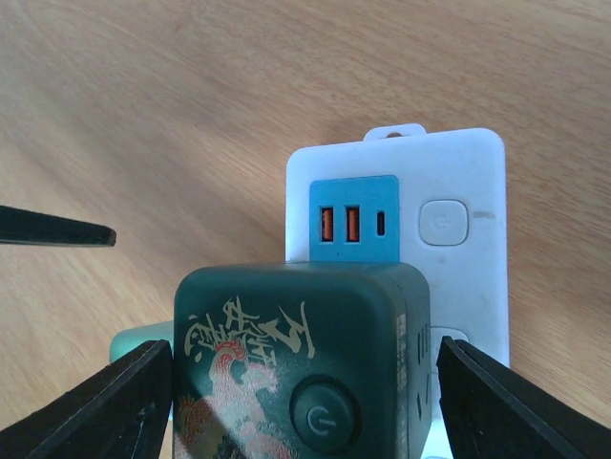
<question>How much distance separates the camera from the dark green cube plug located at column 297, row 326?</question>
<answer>Looks like 7.8 cm.</answer>
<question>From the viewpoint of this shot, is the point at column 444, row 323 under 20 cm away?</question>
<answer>Yes</answer>
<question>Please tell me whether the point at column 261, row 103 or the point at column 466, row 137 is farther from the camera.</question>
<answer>The point at column 261, row 103 is the farther one.</answer>
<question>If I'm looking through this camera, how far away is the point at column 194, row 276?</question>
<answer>About 9.3 cm from the camera.</answer>
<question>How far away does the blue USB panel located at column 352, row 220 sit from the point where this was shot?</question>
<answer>Looks like 13.6 cm.</answer>
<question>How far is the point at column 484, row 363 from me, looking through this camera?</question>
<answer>7.5 cm from the camera.</answer>
